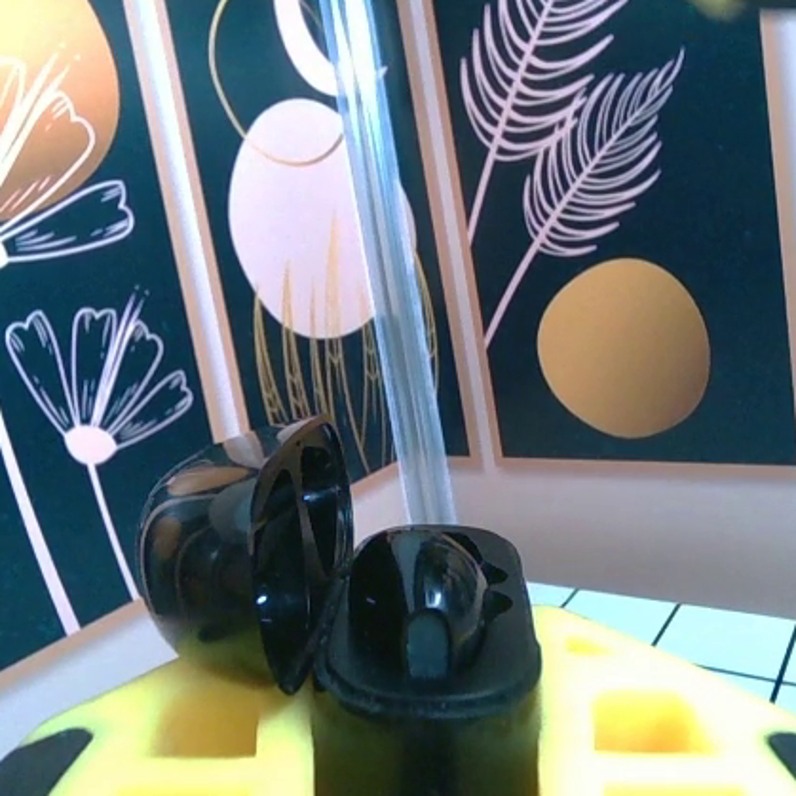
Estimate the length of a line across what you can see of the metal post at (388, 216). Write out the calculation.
Real span ≈ 5.4 cm
Opposite edges: (359, 222), (406, 214)
Span in the image = √((406 − 359)² + (222 − 214)²) = 48 px
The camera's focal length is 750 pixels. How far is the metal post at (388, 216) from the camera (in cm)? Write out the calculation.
Distance = focal length × real span ÷ span in the image = 750 × 5.4 ÷ 48 = 84.4 cm
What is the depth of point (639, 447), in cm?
75.8
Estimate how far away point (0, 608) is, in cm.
52.6
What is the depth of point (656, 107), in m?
0.675
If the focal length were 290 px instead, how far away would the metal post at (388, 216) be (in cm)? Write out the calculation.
Distance = focal length × real span ÷ span in the image = 290 × 5.4 ÷ 48 = 32.6 cm
